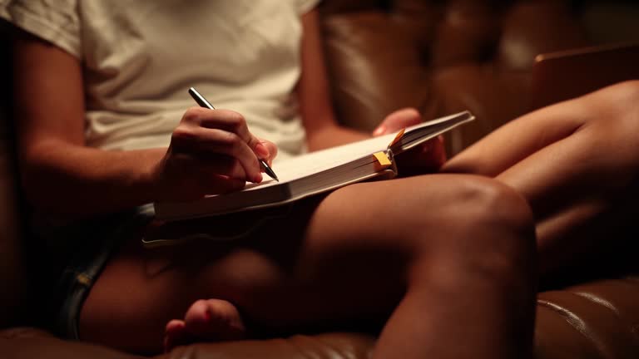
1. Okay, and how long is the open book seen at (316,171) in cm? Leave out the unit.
26.5
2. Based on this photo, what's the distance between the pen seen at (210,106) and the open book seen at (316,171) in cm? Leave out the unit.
10.6
